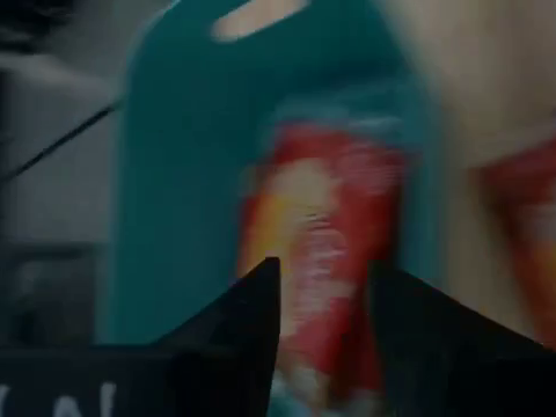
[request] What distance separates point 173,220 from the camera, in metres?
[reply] 0.266
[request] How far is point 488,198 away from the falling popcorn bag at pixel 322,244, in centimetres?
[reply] 9.1
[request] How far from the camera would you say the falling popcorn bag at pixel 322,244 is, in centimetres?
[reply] 19.8
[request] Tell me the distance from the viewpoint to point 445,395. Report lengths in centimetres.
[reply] 6.2
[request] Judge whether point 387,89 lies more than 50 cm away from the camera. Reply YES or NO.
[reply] NO
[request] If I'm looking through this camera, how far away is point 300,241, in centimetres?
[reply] 20.2
